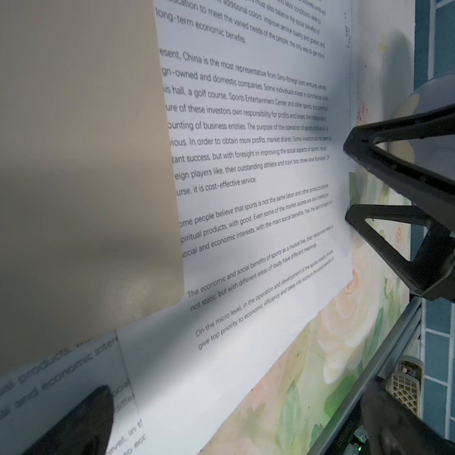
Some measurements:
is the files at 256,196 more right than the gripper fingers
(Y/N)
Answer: Y
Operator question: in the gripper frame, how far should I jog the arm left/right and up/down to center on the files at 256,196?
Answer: right by 1.3 centimetres, up by 4.7 centimetres
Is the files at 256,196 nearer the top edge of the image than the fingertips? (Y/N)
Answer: Y
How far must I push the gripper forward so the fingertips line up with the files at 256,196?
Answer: around 7.7 centimetres
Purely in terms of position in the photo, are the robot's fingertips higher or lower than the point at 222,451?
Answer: higher
